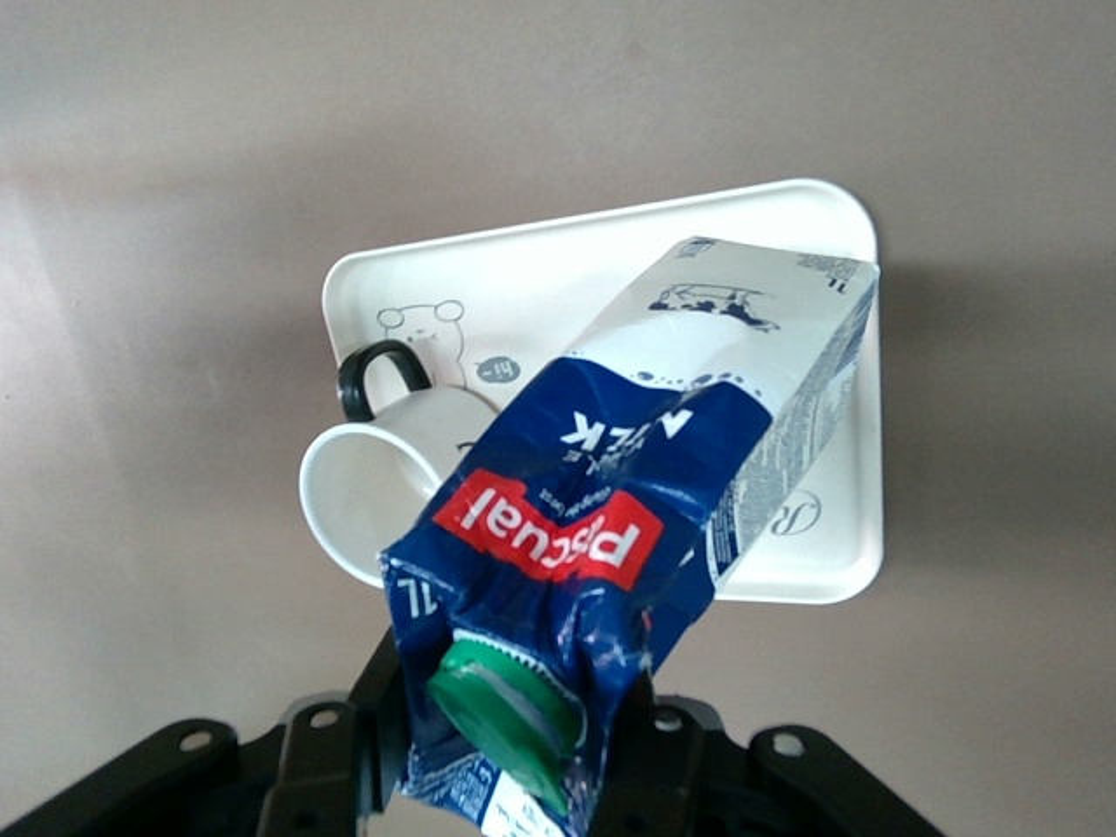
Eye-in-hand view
Find the distance between the green cap seen at (x=501, y=705) and the tray seen at (x=490, y=304).
approximately 29.4 cm

Do you know how wide the green cap is?
approximately 2.8 cm

